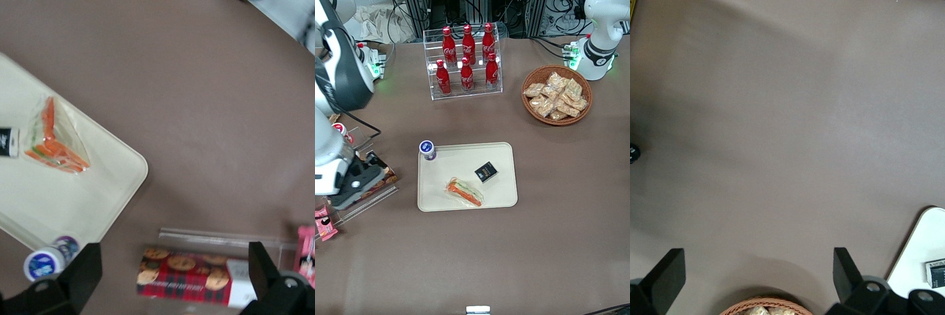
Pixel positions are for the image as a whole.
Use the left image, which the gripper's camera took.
Q: Are my finger tips less than 580 mm off from the red cookie box at (184, 275)?
Options: No | Yes
A: Yes
